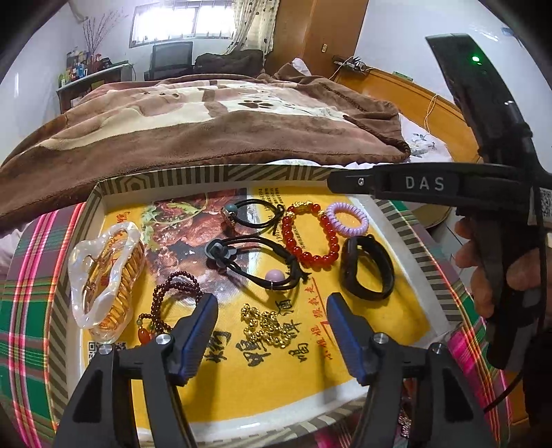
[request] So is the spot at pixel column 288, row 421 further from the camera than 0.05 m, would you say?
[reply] yep
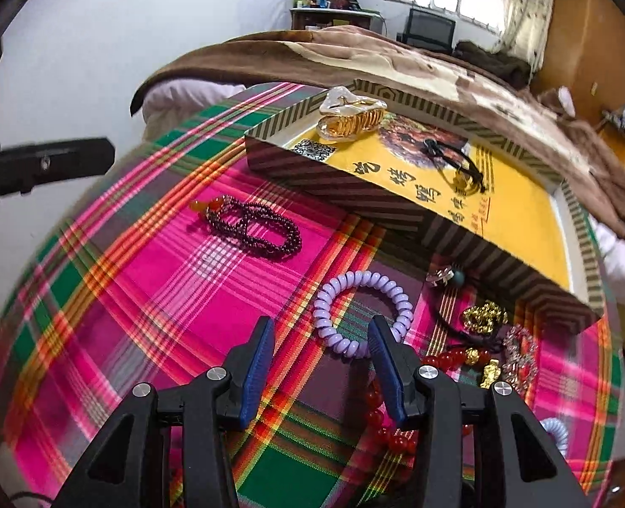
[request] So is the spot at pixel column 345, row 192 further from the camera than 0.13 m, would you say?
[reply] yep
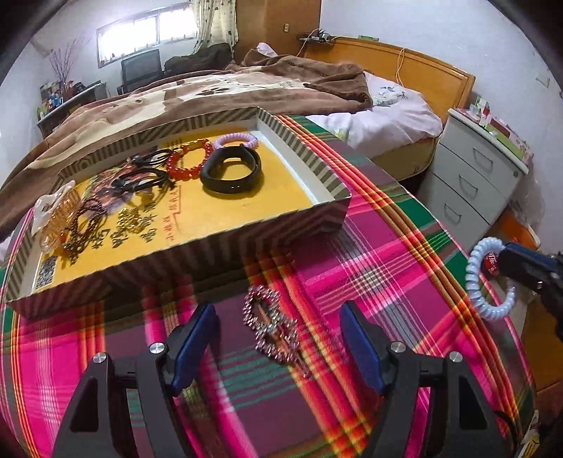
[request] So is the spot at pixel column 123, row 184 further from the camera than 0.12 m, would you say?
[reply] yep
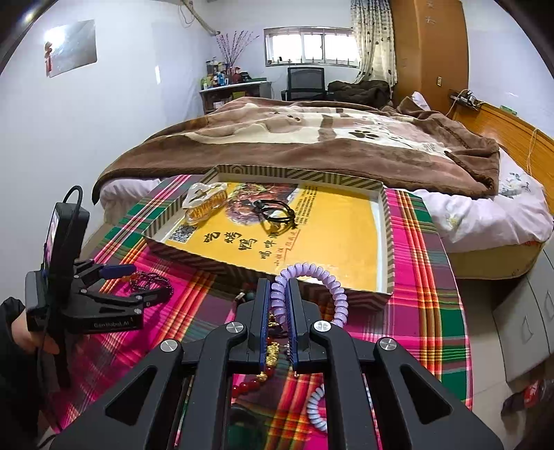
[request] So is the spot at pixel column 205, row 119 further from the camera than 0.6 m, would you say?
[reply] yep
